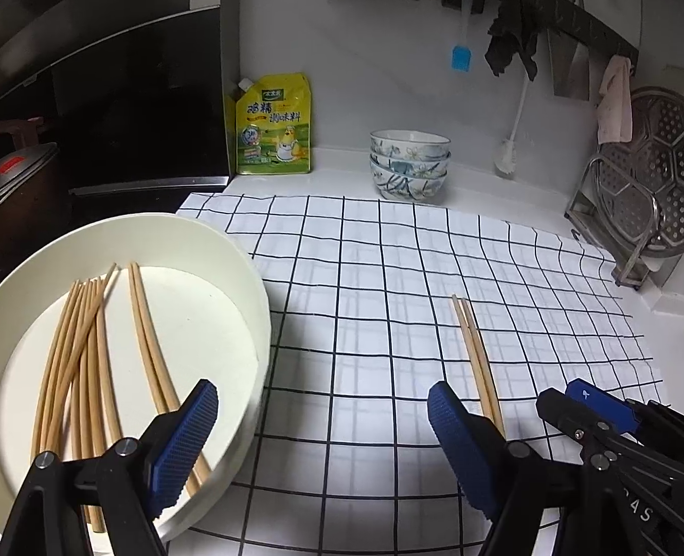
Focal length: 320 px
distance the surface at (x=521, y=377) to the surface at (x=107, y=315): 385 millimeters
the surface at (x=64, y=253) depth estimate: 221 millimeters
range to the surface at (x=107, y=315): 225 millimeters
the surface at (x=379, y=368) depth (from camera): 247 millimeters
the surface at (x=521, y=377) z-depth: 248 millimeters
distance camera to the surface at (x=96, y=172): 451 millimeters
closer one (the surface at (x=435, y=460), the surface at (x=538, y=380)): the surface at (x=435, y=460)
